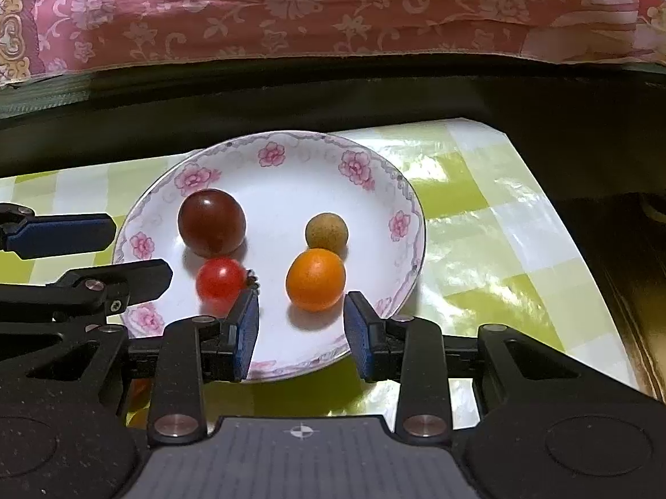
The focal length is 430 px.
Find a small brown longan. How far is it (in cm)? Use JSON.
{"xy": [327, 233], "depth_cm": 24.0}
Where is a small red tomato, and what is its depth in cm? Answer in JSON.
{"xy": [220, 278], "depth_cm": 21.7}
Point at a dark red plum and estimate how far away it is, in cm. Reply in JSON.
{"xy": [211, 221], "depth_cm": 24.0}
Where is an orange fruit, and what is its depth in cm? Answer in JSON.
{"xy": [316, 278], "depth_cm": 21.1}
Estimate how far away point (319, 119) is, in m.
0.33
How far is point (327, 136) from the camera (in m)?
0.29
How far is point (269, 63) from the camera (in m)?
0.32
